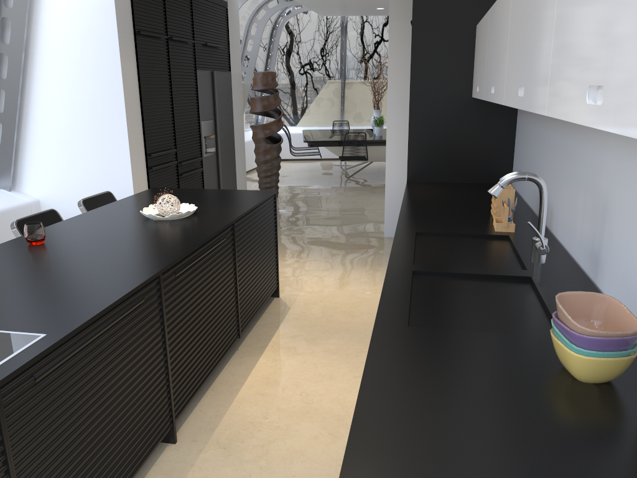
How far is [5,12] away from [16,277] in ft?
11.1

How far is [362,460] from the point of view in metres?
1.15

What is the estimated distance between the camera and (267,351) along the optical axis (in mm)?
3477

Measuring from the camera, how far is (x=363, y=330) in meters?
3.77

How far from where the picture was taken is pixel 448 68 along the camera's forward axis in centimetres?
421

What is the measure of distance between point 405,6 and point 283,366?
12.8 feet

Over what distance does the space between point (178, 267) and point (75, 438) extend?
2.99 ft

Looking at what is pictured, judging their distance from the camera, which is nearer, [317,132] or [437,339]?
[437,339]

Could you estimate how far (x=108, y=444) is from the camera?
6.68ft

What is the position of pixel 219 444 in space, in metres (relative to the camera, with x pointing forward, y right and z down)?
(2.58, -0.46, 0.96)

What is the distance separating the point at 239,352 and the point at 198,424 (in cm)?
78

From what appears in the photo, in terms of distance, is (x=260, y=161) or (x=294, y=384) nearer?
(x=294, y=384)

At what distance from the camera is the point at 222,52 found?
668 centimetres

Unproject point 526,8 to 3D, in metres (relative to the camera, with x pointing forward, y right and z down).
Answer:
(1.96, 0.74, -0.82)

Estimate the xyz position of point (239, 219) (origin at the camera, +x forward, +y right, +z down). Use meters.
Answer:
(3.39, -0.49, -0.12)

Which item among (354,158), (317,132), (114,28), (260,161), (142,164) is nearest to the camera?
(114,28)

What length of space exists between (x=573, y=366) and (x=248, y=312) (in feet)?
8.16

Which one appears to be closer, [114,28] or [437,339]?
[437,339]

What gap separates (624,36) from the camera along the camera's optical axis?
0.96 m

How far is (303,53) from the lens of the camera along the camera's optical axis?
11940 mm

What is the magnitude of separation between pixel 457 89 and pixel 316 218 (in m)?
3.12

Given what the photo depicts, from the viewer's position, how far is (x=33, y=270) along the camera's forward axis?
7.81 feet

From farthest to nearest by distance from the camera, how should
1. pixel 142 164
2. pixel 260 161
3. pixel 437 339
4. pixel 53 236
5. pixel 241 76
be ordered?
pixel 260 161 > pixel 241 76 > pixel 142 164 > pixel 53 236 > pixel 437 339
